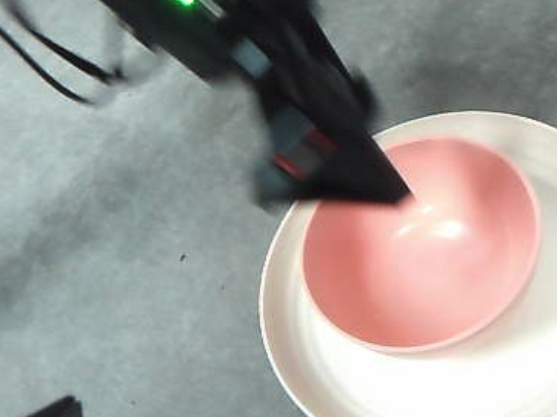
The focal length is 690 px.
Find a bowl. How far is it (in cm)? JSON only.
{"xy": [414, 274], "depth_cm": 38.6}
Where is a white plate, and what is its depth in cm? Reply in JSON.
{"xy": [476, 397], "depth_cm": 34.2}
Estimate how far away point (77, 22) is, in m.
0.648
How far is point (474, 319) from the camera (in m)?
0.357
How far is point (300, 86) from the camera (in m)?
0.284
